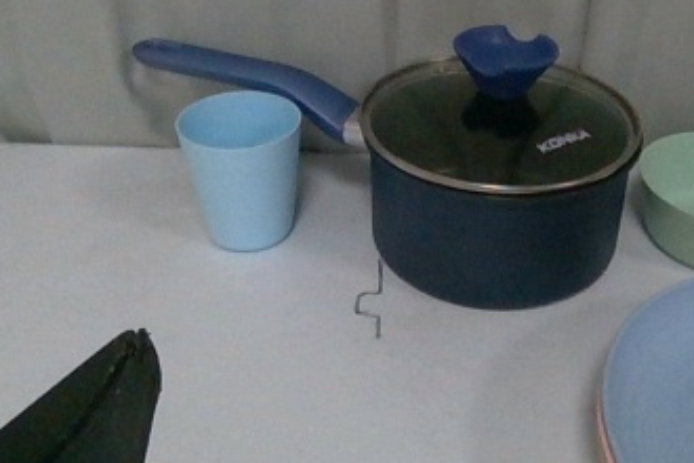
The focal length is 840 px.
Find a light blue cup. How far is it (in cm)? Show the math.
Position in the image: (249, 186)
Endpoints: (238, 91), (238, 249)
Apparent size = 249 − 91 = 158 px
Physical size ≈ 10.3 cm
Distance from the camera = focal length × physical size ÷ apparent size = 840 × 10.3 ÷ 158 = 54.8 cm
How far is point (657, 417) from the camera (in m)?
0.41
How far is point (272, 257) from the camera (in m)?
0.54
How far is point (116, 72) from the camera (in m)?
0.60
